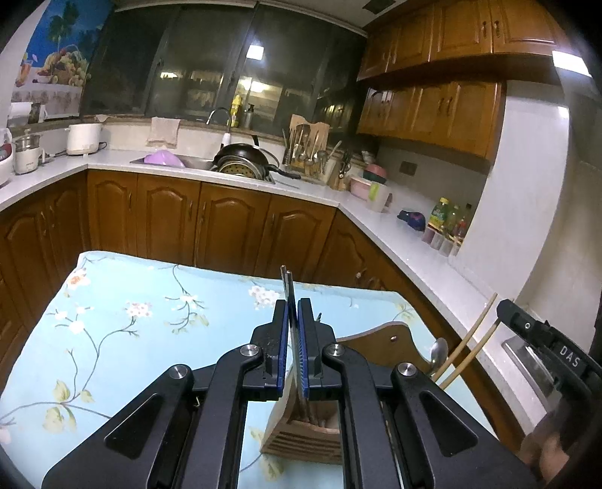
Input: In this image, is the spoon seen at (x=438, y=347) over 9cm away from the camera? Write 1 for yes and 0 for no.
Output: 1
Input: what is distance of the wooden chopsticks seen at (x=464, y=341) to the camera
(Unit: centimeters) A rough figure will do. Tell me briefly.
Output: Approximately 16cm.
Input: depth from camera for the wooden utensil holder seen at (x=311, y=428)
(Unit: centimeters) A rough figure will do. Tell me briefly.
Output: The wooden utensil holder seen at (x=311, y=428) sits about 13cm away.
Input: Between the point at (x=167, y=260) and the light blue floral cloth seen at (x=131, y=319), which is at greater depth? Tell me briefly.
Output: Looks like the point at (x=167, y=260).
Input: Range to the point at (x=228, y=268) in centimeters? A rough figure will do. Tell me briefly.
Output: 128cm from the camera.
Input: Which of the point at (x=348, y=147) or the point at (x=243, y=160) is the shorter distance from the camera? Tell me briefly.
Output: It's the point at (x=243, y=160).
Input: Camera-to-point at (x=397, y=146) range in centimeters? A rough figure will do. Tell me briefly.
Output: Approximately 152cm.
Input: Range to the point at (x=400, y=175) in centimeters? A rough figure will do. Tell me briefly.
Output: It's 150cm away.
